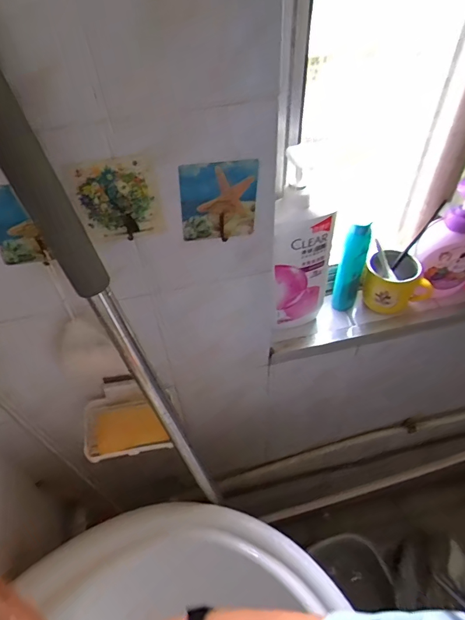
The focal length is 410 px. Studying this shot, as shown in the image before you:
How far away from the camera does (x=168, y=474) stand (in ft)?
2.824

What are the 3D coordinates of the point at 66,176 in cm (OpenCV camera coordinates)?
(-14.6, -11.8, 35.9)

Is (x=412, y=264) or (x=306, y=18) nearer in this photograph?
(x=306, y=18)

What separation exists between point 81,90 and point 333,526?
5.430 ft

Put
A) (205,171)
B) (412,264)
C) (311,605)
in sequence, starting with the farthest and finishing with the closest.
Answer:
1. (412,264)
2. (311,605)
3. (205,171)

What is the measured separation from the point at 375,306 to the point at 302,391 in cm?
32.0

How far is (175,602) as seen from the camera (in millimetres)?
560

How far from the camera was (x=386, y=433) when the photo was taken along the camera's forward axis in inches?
39.44

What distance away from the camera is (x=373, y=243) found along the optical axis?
0.611 m

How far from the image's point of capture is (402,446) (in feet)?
3.854

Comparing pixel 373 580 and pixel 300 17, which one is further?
pixel 373 580

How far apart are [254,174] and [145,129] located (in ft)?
0.364

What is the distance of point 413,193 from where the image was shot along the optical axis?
623mm

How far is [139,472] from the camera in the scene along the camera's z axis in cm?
83.7

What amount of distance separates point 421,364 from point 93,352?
73.1 centimetres

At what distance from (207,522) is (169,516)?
2.33 inches

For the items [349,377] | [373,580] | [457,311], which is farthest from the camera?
[373,580]

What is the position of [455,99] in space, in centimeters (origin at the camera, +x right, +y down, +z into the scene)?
(29.1, -27.5, 53.1)

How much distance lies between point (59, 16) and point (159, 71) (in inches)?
2.93

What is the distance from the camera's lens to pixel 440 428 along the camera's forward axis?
115.0cm

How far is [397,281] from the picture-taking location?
0.633m

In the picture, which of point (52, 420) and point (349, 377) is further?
point (349, 377)

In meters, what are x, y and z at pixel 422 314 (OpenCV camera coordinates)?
(0.323, 0.007, 0.693)
